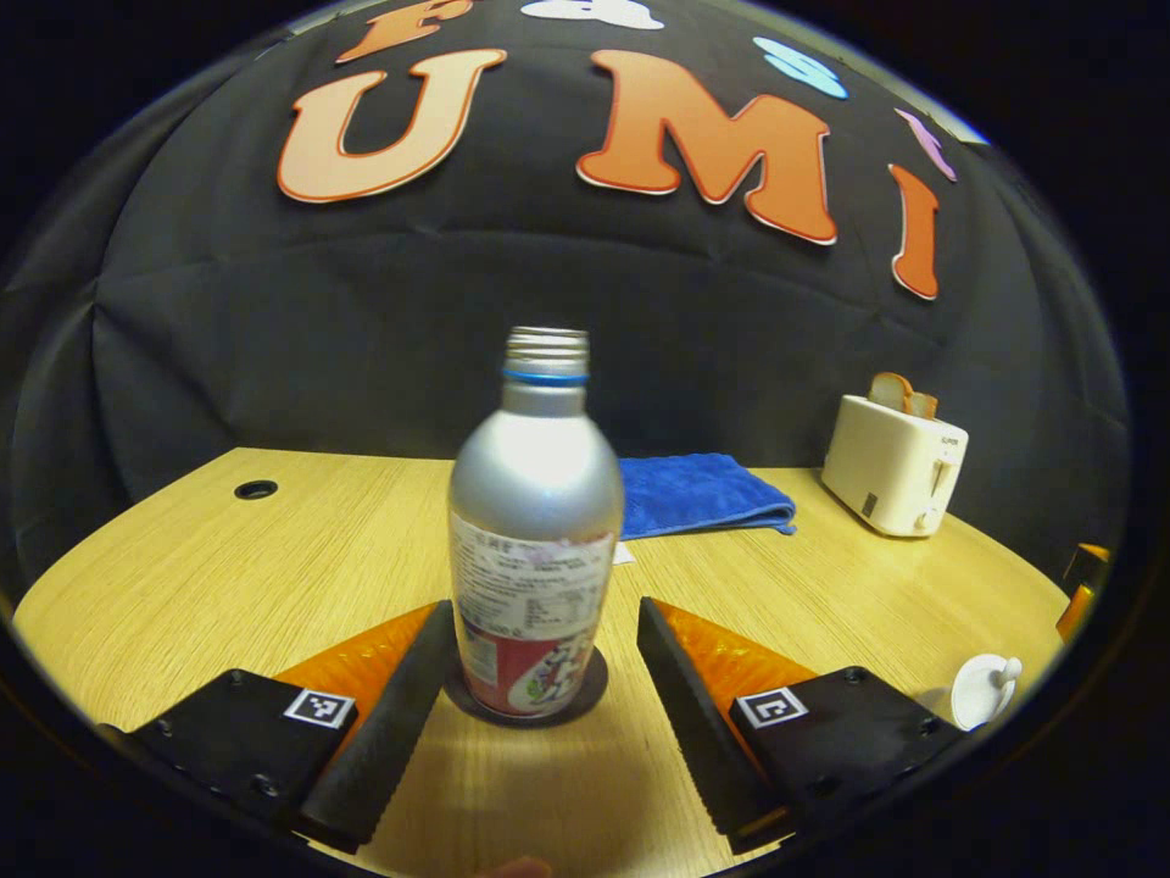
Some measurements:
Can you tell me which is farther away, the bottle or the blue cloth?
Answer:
the blue cloth
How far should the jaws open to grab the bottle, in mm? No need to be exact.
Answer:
51 millimeters
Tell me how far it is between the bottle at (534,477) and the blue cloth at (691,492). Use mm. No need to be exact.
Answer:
320 millimeters
